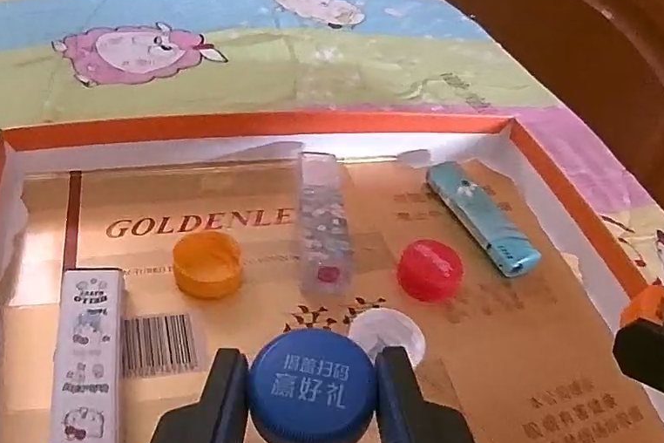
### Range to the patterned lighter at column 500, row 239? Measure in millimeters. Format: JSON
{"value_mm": 259}

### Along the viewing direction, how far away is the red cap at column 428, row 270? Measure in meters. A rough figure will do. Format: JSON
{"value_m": 0.23}

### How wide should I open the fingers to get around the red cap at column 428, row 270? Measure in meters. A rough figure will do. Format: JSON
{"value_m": 0.03}

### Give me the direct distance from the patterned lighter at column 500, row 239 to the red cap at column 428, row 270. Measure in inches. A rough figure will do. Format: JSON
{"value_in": 2}

